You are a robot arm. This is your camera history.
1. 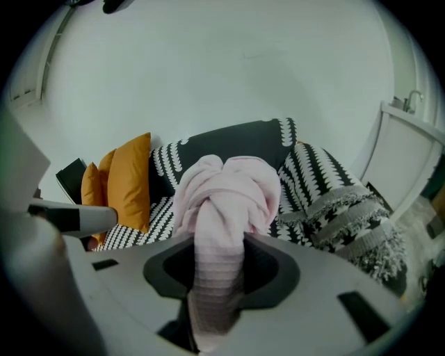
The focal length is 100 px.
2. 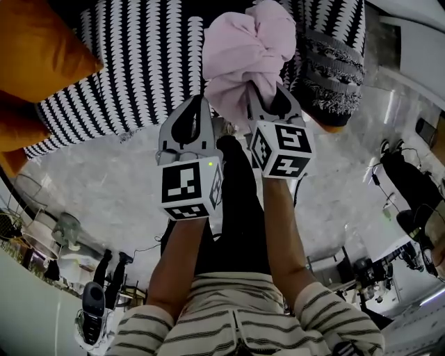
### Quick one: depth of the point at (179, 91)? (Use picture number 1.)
It's roughly 370 millimeters from the lens.

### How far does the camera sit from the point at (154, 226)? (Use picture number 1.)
Roughly 433 millimeters.

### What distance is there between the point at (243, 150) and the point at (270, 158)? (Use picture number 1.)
The distance is about 126 millimeters.

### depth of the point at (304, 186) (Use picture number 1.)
About 284 millimeters from the camera.

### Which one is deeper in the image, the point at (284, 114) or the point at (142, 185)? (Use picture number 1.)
That's the point at (142, 185).

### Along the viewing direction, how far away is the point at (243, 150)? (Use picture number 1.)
Roughly 436 millimeters from the viewpoint.

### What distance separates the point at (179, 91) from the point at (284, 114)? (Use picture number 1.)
Around 480 millimeters, point to point.

